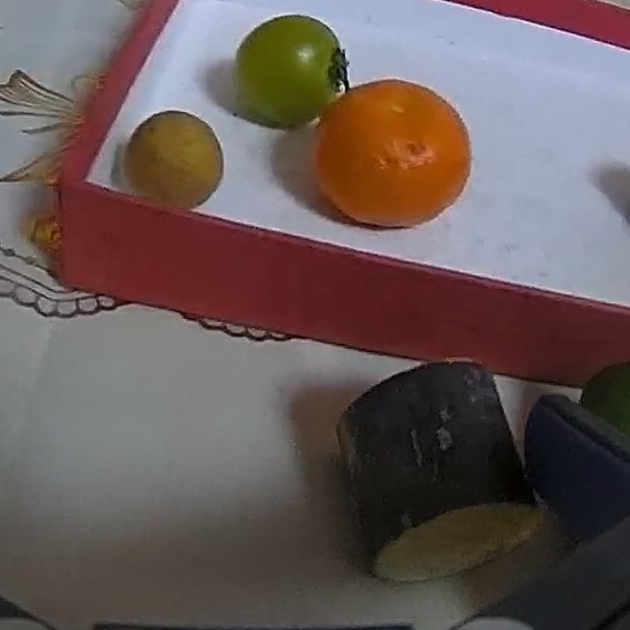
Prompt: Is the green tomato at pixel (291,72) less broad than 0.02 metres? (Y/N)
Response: N

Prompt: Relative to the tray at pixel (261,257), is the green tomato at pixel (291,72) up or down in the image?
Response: up

